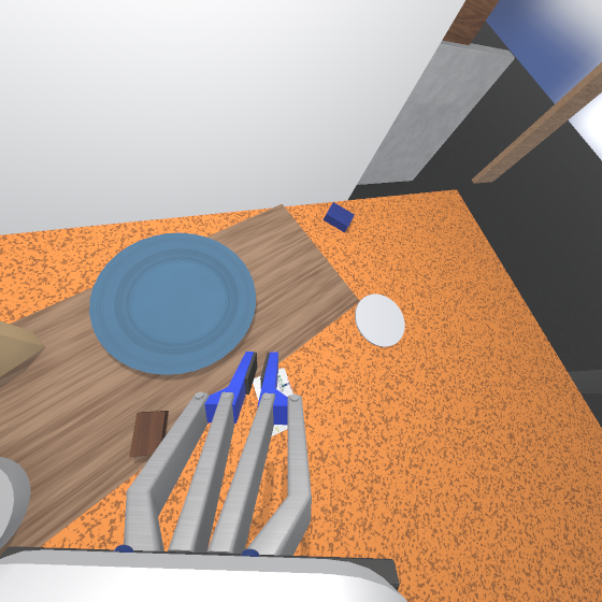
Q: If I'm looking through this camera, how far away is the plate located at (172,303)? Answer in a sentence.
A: The range from the camera to the plate located at (172,303) is 38.9 centimeters.
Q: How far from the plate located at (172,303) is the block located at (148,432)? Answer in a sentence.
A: The direct distance between the block located at (148,432) and the plate located at (172,303) works out to 17.9 centimeters.
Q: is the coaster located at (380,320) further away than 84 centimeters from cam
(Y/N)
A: N
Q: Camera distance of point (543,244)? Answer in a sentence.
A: In this image, the depth of point (543,244) is roughly 197.3 centimeters.
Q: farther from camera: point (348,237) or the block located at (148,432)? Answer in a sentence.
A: Between point (348,237) and the block located at (148,432), the greater distance from the camera belongs to point (348,237).
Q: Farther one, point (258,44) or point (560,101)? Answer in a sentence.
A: Between point (258,44) and point (560,101), the one lying at greater depth is point (560,101).
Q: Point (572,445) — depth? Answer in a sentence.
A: The camera is separated from point (572,445) by 49.2 centimeters.
